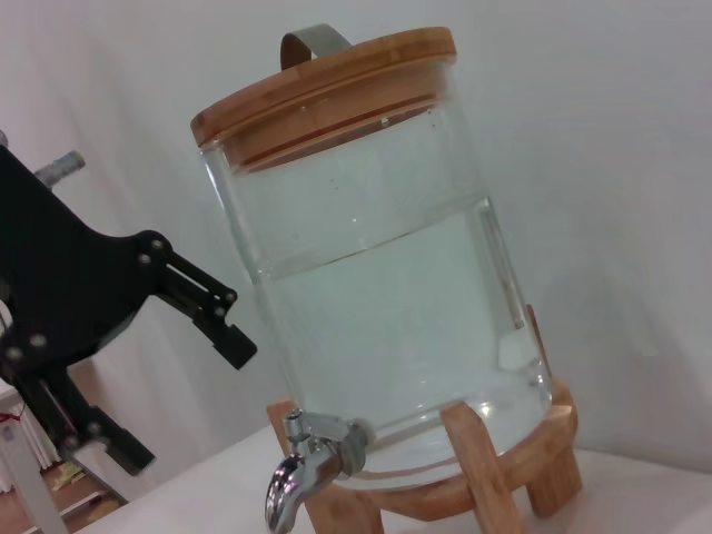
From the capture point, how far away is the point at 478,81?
523 mm

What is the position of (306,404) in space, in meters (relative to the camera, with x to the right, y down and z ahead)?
(-0.033, 0.077, 0.388)

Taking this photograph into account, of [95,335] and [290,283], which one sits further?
[290,283]

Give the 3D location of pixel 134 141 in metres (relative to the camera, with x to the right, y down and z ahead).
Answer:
(-0.365, -0.205, 1.077)

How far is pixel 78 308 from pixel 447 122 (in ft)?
0.685

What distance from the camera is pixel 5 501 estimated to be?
2732mm

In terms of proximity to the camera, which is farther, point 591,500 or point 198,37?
point 198,37

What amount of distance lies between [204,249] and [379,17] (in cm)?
54.1

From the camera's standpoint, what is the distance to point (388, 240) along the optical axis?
354 mm

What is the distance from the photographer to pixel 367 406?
14.66 inches

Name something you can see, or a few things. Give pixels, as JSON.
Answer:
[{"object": "glass water jar", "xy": [378, 268]}]

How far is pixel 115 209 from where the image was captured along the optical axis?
4.125 feet

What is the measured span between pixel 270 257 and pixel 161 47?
0.642 metres

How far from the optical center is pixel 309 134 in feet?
1.124

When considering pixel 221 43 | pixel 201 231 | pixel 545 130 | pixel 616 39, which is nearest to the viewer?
pixel 616 39

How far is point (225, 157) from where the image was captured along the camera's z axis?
0.364 m

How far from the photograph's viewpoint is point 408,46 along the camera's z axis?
34.2cm

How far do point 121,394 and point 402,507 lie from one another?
1.465 metres
